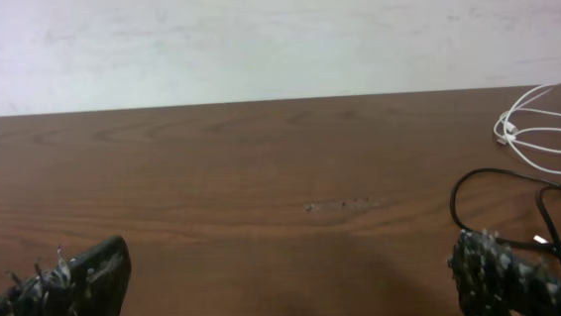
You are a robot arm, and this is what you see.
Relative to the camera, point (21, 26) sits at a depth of 553 mm.
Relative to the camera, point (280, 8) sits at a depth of 529 mm.
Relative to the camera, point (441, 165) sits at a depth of 398 mm.
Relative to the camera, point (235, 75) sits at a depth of 594 mm.
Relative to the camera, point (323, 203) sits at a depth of 360 mm.
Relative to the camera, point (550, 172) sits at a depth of 369 mm.
